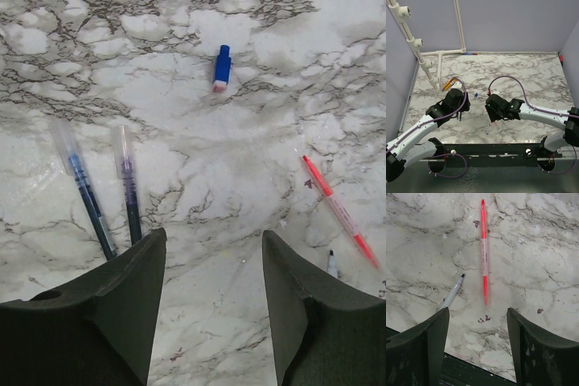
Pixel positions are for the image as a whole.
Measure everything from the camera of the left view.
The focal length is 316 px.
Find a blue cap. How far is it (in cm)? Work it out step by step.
Position in the image: (222, 68)
Endpoints: (219, 93), (225, 45)
Apparent size = √((225 - 219)² + (93 - 45)²) = 48 px
True size ≈ 4.2 cm
Distance from the camera = focal length × true size / apparent size = 316 × 4.2 / 48 = 27.7 cm
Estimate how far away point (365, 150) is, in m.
0.318
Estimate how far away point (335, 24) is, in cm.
30.9
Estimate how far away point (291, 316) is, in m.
0.080
